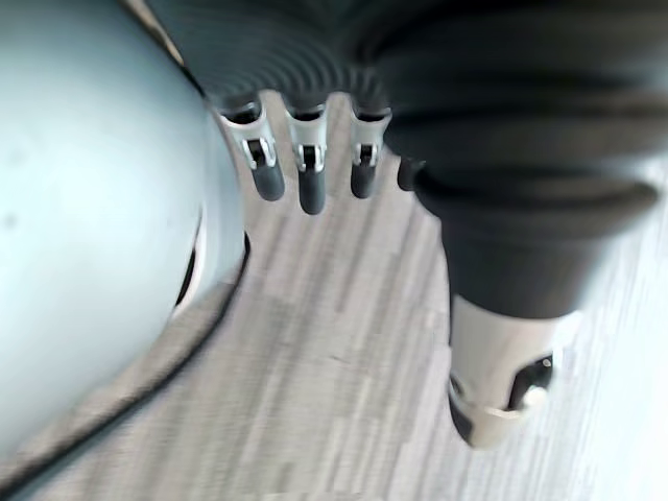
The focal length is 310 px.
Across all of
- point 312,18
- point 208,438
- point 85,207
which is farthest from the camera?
point 208,438

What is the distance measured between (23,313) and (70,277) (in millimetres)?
13

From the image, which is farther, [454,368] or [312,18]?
[454,368]

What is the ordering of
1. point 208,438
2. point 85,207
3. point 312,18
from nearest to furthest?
point 312,18
point 85,207
point 208,438

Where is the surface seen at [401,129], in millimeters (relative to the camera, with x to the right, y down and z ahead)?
(13, -28, 70)

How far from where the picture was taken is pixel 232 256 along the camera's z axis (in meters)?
0.152

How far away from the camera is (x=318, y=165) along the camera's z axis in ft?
0.599

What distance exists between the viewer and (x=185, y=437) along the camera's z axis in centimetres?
56.8

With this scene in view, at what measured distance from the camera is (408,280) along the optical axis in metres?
0.837

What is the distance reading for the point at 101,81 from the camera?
3.25 inches

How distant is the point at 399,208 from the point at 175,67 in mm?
743

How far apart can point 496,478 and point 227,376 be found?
98.2 cm

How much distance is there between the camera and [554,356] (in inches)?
2.89

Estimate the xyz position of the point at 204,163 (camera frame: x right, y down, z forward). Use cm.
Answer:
(-5.1, -3.5, 11.7)

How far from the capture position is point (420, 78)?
60 mm

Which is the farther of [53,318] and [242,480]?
[242,480]

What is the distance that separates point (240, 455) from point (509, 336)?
706 millimetres

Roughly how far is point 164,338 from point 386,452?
61.0 cm

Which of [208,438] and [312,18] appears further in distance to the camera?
[208,438]

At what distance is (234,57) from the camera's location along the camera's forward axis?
0.257 feet

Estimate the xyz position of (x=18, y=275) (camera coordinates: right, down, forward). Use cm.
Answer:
(-7.8, 0.4, 7.5)

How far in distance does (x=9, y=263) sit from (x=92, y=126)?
3.9 cm

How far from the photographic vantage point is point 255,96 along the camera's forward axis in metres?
0.130
